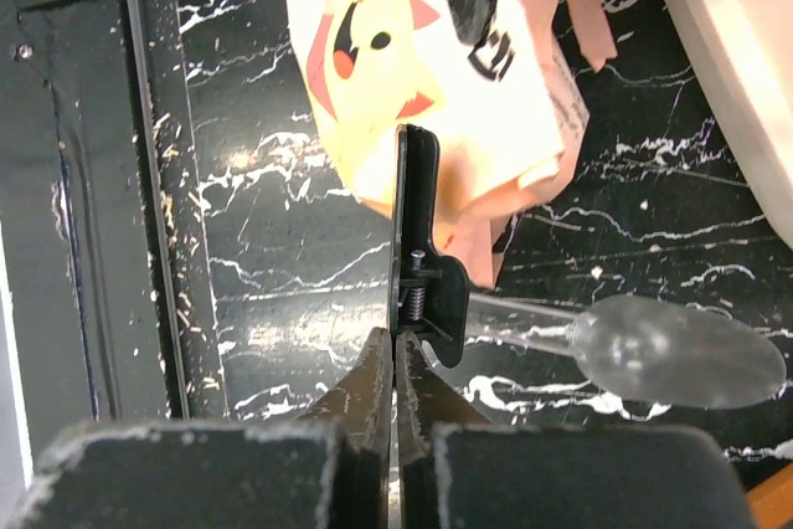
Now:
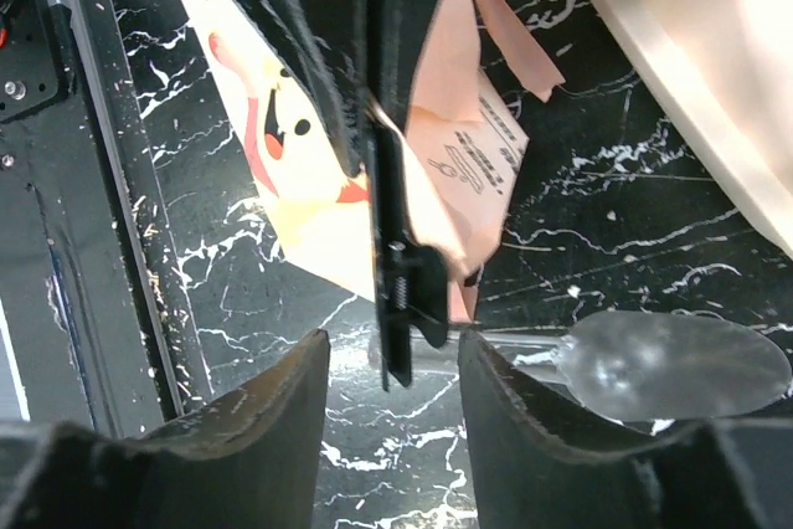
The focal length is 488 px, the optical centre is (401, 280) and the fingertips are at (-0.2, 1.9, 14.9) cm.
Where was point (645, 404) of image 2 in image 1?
[648, 388]
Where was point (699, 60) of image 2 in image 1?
[776, 53]
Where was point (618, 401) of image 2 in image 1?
[624, 382]
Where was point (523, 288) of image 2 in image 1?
[548, 262]
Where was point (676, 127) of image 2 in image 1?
[722, 128]
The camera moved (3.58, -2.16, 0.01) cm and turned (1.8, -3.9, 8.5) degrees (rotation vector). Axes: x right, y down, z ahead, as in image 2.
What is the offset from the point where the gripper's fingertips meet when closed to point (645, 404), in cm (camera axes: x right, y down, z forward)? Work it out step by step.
Same point in image 1: (648, 388)
Lens distortion: small
With the camera's turn undone = (648, 388) rotated by (-1.8, 3.9, -8.5) degrees = (708, 367)
Shift in x = 708 - 645 = 63 px
Pixels from centre = 708 - 401 = 307 px
Depth = (focal length · move right - pixels from centre · move ahead) / shift = (488 · 3.58 - 307 · 0.01) / 63 = (1747.04 - 3.07) / 63 = 1743.97 / 63 = 27.7 cm
Right of the camera ≈ 14.0 cm
Down from the camera ≈ 7.1 cm
From the fingertips = (right, down, depth) - fingertips = (14.0, 7.1, 27.7) - (-0.2, 1.9, 14.9) = (14.2, 5.2, 12.8) cm
Between the fingers? no
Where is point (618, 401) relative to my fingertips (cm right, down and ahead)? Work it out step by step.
Same point in image 1: (624, 382)
Lens distortion: small
With the camera's turn undone = (624, 382) rotated by (-1.8, 3.9, -8.5) degrees = (681, 364)
Shift in x = 681 - 618 = 63 px
Pixels from centre = 681 - 401 = 280 px
Depth = (focal length · move right - pixels from centre · move ahead) / shift = (488 · 3.58 - 280 · 0.01) / 63 = (1747.04 - 2.8) / 63 = 1744.24 / 63 = 27.7 cm
Right of the camera = (x - centre x) · depth / focal length = (618 - 401) · 27.7 / 488 = 12.3 cm
Down from the camera = (y - centre y) · depth / focal length = (401 - 280) · 27.7 / 488 = 6.9 cm
From the fingertips = (right, down, depth) - fingertips = (12.3, 6.9, 27.7) - (-0.2, 1.9, 14.9) = (12.5, 5.0, 12.8) cm
Between the fingers? no
